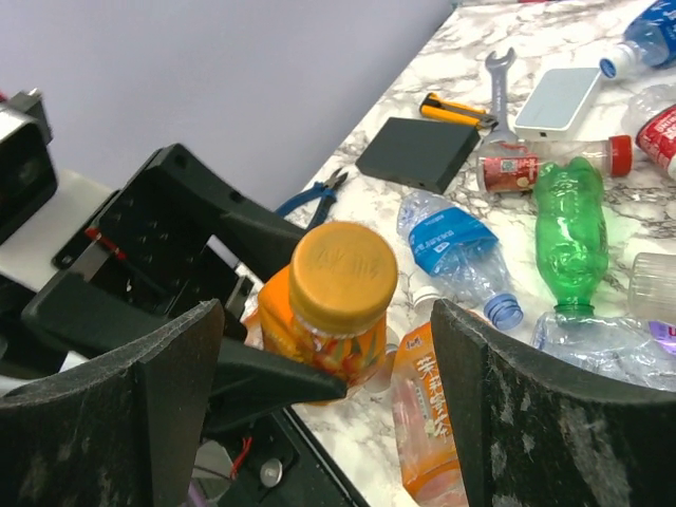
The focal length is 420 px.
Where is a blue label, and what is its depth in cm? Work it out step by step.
Location: (451, 227)
Edges: (414, 255), (479, 221)
Apparent span = sqrt((479 - 414)^2 + (255 - 221)^2) = 73 px
Actual span: about 8.3 cm
Depth = focal length * actual span / apparent span = 420 * 8.3 / 73 = 47.8 cm
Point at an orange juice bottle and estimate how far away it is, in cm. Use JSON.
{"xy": [322, 306], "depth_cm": 14.0}
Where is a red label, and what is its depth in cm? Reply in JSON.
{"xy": [505, 173], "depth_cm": 44.6}
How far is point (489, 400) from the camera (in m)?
0.092
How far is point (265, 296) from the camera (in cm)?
18.6
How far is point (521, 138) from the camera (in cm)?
52.1
